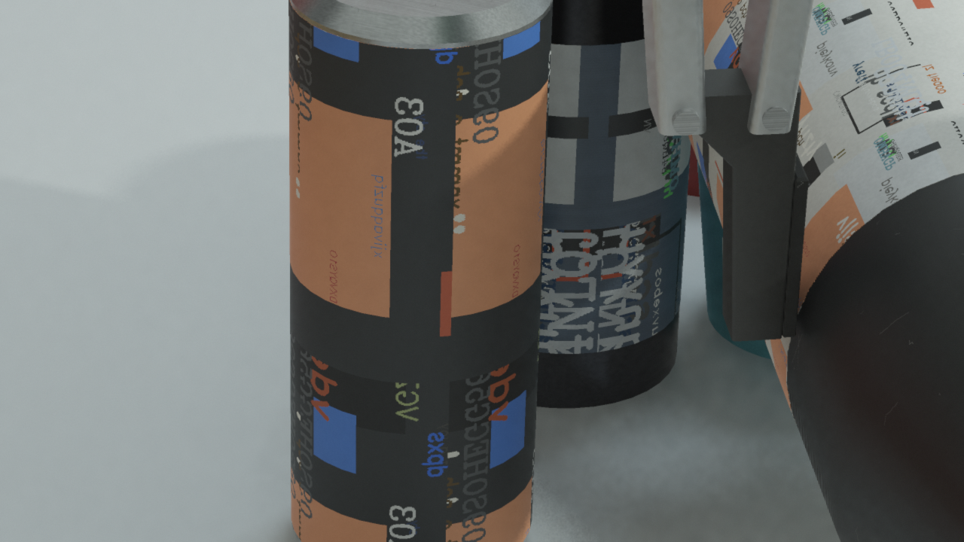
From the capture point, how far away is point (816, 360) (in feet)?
1.708

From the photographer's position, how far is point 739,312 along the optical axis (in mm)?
525

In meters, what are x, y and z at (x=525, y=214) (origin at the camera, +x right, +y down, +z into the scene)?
(0.009, -0.012, 0.616)

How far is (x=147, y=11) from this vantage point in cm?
92.0

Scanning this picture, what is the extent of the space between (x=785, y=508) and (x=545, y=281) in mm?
77

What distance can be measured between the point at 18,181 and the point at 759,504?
242 mm

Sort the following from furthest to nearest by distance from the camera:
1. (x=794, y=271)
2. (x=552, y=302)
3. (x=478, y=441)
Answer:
(x=552, y=302)
(x=478, y=441)
(x=794, y=271)

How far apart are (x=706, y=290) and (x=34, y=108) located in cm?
21.5

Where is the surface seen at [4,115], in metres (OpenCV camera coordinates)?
(-0.134, -0.044, 0.853)

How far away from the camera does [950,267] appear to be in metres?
0.502

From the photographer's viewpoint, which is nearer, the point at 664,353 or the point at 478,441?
the point at 478,441

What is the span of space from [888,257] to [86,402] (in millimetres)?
262

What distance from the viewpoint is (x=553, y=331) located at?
710 mm

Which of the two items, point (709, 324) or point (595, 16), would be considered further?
point (709, 324)

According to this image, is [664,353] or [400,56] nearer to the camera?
[400,56]

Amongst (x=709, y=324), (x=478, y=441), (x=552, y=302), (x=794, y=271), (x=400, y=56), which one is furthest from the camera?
(x=709, y=324)

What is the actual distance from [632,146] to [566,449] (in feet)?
0.238

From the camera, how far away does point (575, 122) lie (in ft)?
2.243

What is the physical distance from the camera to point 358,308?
616mm

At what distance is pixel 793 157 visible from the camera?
0.510m

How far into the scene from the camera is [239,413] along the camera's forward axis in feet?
2.341

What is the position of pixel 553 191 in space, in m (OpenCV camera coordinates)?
(0.016, -0.018, 0.692)

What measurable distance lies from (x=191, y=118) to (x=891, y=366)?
0.393 meters
